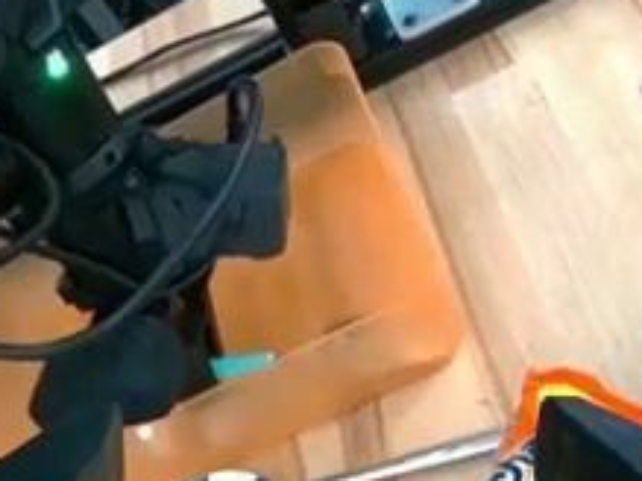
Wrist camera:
If I'm looking through this camera, how far away is point x=499, y=4? A rough figure will do.
approximately 56 cm
If I'm looking through this camera, how far away is point x=165, y=303? A rough figure will do.
approximately 41 cm
If I'm looking through this camera, how far away is point x=277, y=350? A rough figure will do.
approximately 49 cm
If I'm looking through this camera, how far away is point x=192, y=365? A rough figure will do.
approximately 44 cm
If I'm looking through this camera, how far away is point x=549, y=221? A rough figure will do.
approximately 47 cm
If I'm looking through this camera, how far away is point x=476, y=112? A rough figure will do.
approximately 54 cm
